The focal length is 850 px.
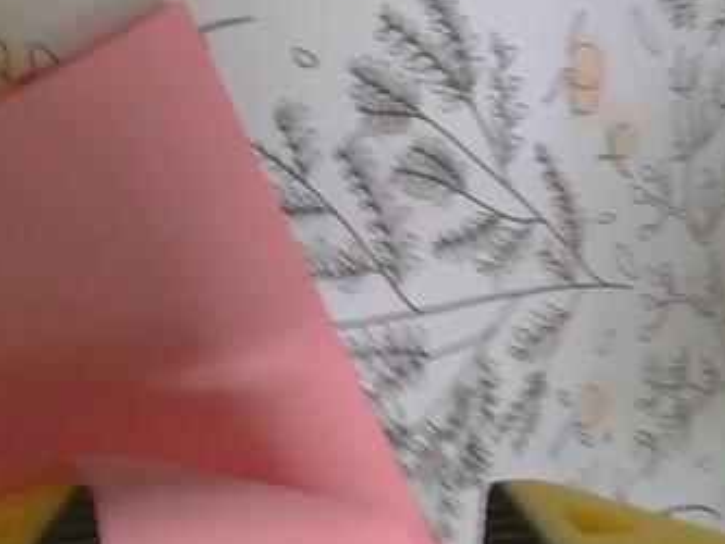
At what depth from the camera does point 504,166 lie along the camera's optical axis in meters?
0.15

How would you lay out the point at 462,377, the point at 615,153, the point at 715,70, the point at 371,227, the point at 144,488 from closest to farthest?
1. the point at 144,488
2. the point at 371,227
3. the point at 462,377
4. the point at 615,153
5. the point at 715,70

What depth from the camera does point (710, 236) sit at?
20.9cm

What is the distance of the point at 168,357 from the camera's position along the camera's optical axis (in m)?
0.11

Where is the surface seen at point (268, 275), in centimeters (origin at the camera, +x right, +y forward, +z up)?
(-1.3, 12.0, 0.0)

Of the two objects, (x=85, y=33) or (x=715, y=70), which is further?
(x=715, y=70)

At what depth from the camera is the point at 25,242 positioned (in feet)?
0.31

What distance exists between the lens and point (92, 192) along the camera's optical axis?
99mm

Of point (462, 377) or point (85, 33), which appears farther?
point (462, 377)

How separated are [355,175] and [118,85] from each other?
4.2 cm

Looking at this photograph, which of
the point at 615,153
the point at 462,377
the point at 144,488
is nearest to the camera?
the point at 144,488

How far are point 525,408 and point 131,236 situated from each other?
3.65 inches

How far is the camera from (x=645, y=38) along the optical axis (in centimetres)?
17.7

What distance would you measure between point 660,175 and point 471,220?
6.2 cm

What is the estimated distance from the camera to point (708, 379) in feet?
0.72

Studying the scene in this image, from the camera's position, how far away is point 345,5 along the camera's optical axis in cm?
12.2

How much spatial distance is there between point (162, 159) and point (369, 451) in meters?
0.06

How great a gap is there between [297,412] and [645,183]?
99 millimetres

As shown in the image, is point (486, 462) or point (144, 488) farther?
point (486, 462)

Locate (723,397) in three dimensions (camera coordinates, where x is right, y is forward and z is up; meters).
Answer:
(0.090, 0.226, -0.031)

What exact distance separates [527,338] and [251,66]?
8.0 centimetres

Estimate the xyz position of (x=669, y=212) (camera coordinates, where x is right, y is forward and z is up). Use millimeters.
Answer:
(67, 194, 14)

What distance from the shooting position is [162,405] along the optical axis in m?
0.11
